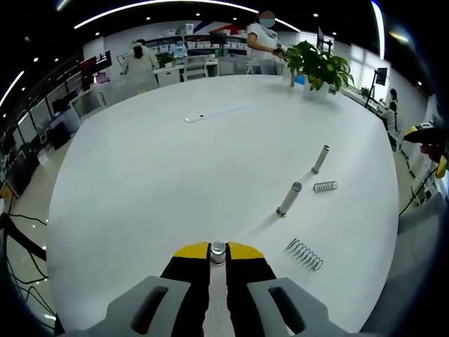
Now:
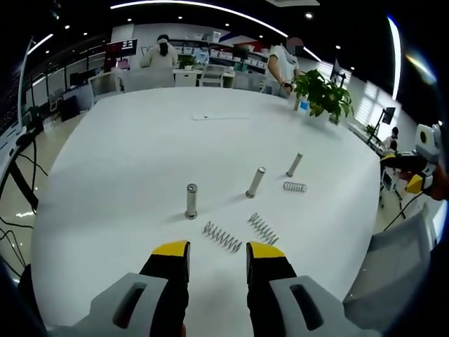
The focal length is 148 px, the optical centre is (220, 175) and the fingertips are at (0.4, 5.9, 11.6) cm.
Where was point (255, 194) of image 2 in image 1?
[286, 210]
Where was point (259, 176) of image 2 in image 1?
[293, 194]
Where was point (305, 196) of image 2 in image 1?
[337, 195]
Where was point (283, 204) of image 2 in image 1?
[318, 214]
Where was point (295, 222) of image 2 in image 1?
[335, 233]
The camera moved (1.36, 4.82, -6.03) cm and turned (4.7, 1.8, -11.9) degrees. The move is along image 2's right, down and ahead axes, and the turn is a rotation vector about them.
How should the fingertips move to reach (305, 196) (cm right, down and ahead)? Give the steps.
Same point in image 1: (337, 195)
Lens distortion: too large to triangulate
Depth ≈ 26.5 cm
Right of the camera ≈ 17.2 cm
Down from the camera ≈ 4.3 cm
From the fingertips = (right, down, depth) - fingertips = (17.2, 4.3, 26.5) - (0.4, 5.9, 11.6) = (16.8, -1.6, 14.9) cm
Between the fingers? no
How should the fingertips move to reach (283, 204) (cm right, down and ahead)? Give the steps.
Same point in image 1: (318, 214)
Lens distortion: too large to triangulate
Depth ≈ 24.0 cm
Right of the camera ≈ 10.9 cm
Down from the camera ≈ 5.1 cm
From the fingertips = (right, down, depth) - fingertips = (10.9, 5.1, 24.0) - (0.4, 5.9, 11.6) = (10.5, -0.8, 12.4) cm
Between the fingers? no
